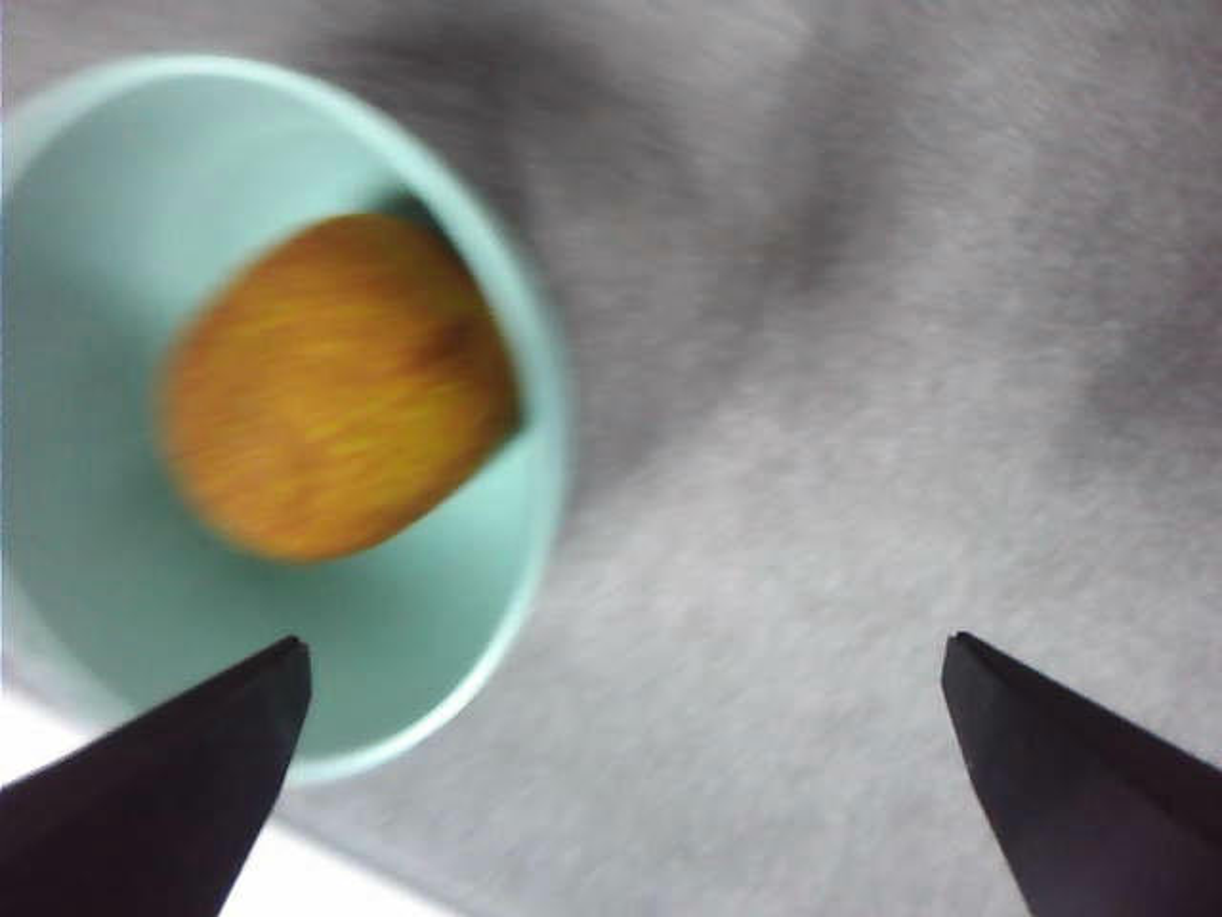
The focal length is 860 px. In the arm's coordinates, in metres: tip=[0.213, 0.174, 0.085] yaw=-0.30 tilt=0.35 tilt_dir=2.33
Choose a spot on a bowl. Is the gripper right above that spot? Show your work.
Bowl: pixel (159, 170)
Going straight down, the gripper lands at: (718, 540)
Offset right in the picture ~ -0.096 m
Offset up in the picture ~ 0.072 m
Picture right, in the arm's axes = (cos(yaw), sin(yaw)) = (cos(-0.30), sin(-0.30)) = (0.955, -0.296)
Picture up, in the arm's axes = (-sin(yaw), cos(yaw)) = (0.296, 0.955)
Move = offset right * picture right + offset up * picture up = -0.096 * (0.955, -0.296) + 0.072 * (0.296, 0.955) = (-0.070, 0.097) m
Target = tip + move = (0.213, 0.174) + (-0.070, 0.097) = (0.143, 0.271) m
Distance to move = sqrt((-0.070)**2 + 0.097**2) = 0.120 m
Lined up (within 0.02 m)? 0.120 >= 0.02, so no
